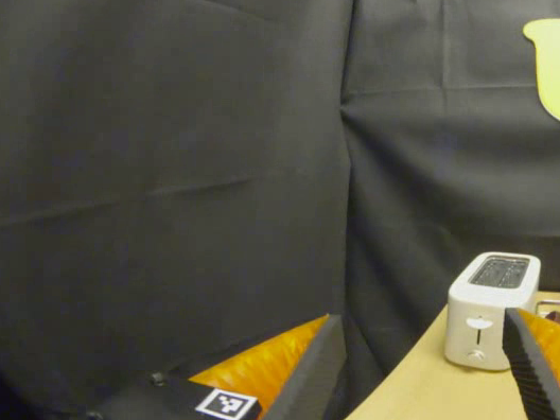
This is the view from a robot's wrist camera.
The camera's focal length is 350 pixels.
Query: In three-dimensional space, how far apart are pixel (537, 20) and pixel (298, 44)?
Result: about 63.4 centimeters
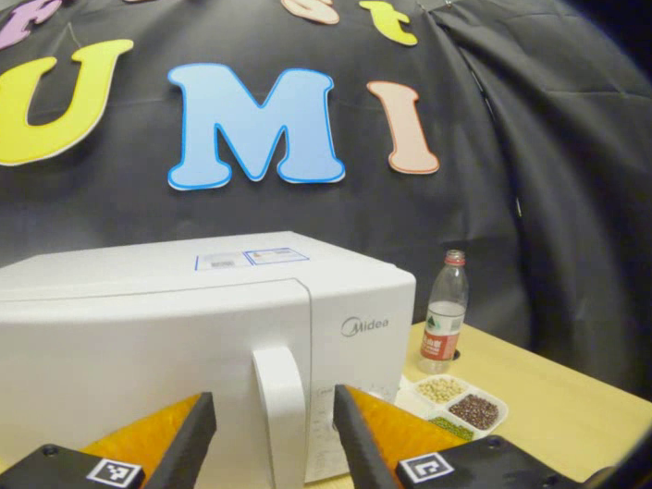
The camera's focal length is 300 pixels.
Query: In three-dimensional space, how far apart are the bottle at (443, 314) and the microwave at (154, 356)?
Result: about 42.6 centimeters
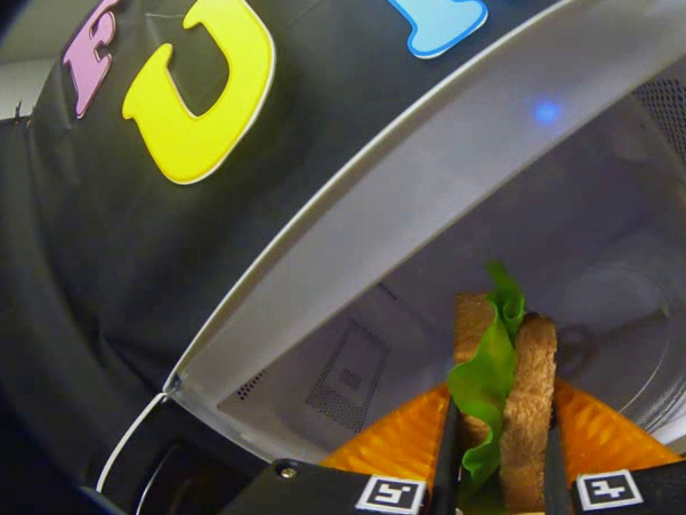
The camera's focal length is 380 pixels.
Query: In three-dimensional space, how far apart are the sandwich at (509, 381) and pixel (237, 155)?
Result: about 46.8 centimeters
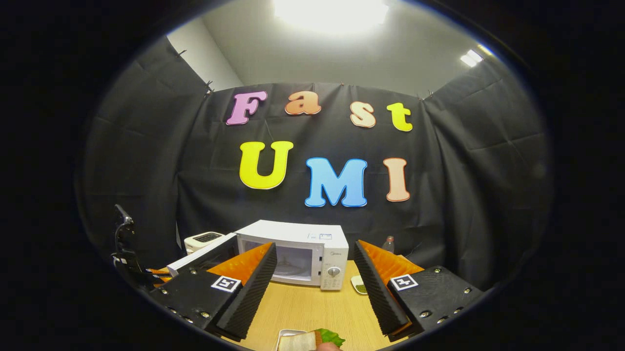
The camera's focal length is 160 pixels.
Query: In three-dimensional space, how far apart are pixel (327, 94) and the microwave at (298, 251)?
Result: about 110.0 centimeters
